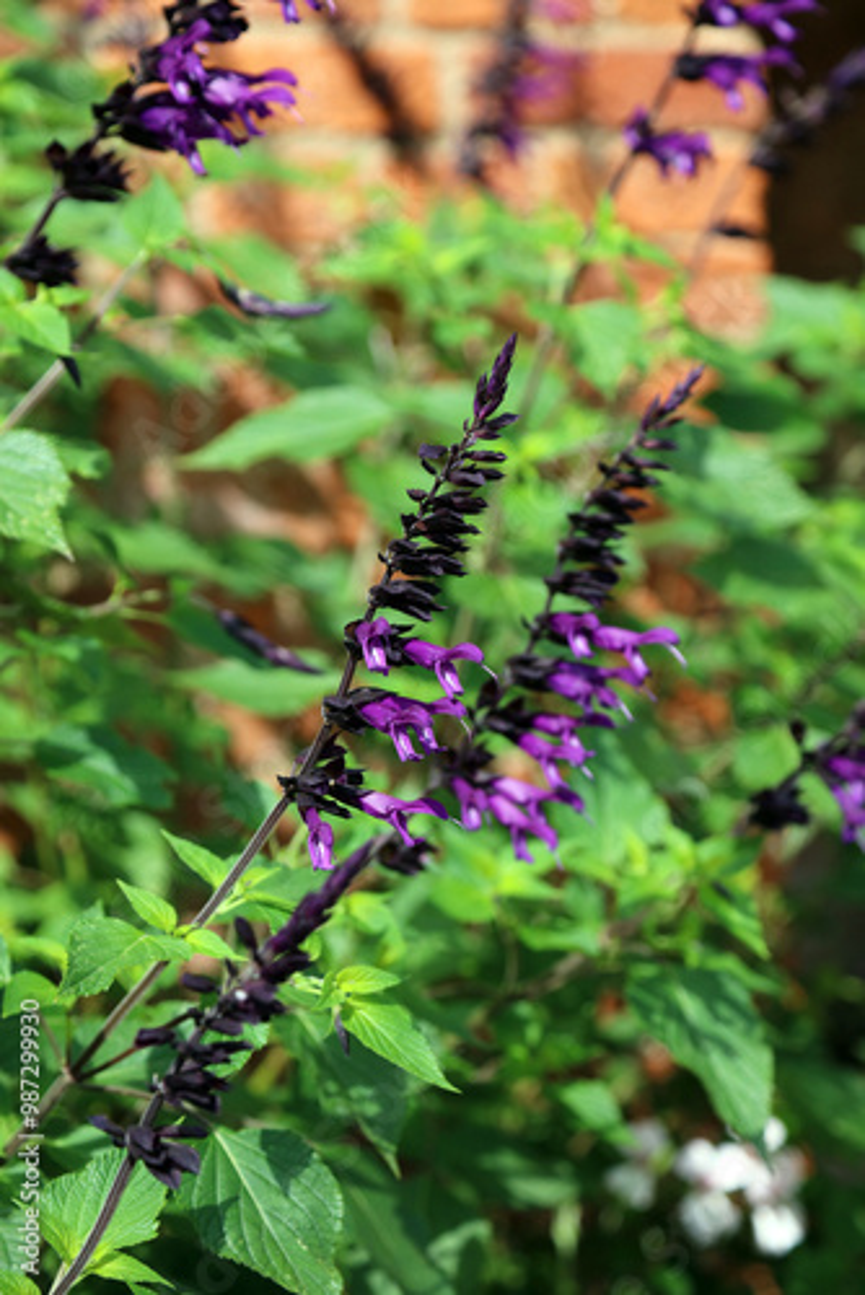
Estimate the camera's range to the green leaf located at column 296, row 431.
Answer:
0.874 metres
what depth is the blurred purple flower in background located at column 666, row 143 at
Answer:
0.800 metres
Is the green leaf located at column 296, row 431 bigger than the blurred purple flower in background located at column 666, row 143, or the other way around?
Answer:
the green leaf
